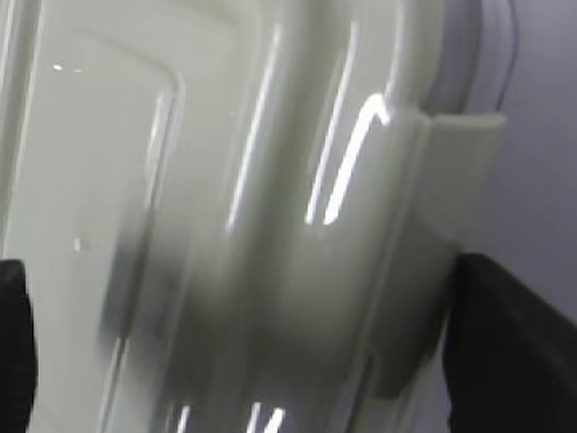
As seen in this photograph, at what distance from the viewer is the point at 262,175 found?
9.7 centimetres

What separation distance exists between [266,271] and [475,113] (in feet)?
0.11

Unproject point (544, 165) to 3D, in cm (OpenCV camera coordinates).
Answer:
(4.2, -0.9, 13.4)

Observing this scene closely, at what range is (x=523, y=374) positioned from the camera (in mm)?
96

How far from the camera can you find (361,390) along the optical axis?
0.340ft

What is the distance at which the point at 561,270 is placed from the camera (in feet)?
0.44

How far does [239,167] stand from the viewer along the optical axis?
0.10 metres

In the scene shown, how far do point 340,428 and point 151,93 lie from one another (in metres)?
0.05

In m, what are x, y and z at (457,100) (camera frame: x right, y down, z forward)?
(0.020, -0.014, 0.092)

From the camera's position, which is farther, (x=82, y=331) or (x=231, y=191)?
(x=82, y=331)

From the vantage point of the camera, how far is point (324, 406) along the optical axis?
0.10 metres

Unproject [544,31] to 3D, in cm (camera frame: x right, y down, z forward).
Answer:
(4.2, -3.1, 13.1)

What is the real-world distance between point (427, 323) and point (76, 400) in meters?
0.06

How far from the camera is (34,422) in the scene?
0.14 metres

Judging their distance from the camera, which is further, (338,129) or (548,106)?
(548,106)

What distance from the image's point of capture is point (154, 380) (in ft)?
0.38

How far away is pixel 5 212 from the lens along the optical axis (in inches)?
5.71

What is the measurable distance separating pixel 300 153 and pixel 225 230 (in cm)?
1.5

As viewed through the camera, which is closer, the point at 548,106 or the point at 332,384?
the point at 332,384

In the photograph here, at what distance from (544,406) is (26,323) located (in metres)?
0.07

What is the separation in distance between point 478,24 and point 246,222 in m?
0.04
